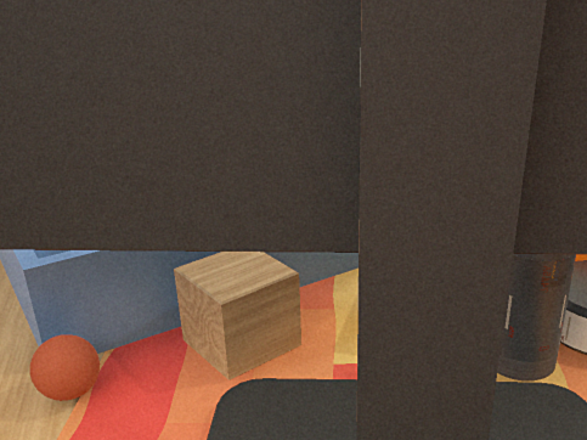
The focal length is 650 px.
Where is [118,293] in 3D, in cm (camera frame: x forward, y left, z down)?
(44.3, 11.7, 4.9)

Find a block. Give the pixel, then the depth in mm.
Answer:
[238,309], 401 mm

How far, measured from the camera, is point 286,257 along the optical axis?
0.504m

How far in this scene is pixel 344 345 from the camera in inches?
17.56

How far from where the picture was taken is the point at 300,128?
0.244 metres

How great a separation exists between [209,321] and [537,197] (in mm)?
233

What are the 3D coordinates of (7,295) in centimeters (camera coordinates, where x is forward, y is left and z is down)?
(52.8, 22.6, 6.1)

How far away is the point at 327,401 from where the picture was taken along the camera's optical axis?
379 mm

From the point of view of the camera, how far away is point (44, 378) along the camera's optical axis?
38.5cm

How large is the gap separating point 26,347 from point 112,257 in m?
0.099

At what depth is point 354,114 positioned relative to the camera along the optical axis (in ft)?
0.787

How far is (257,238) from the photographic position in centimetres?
26.4

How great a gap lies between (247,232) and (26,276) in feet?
0.675

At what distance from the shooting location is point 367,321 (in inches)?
9.65

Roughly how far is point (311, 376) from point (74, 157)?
224mm

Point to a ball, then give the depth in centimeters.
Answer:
[65,367], 38.6 centimeters
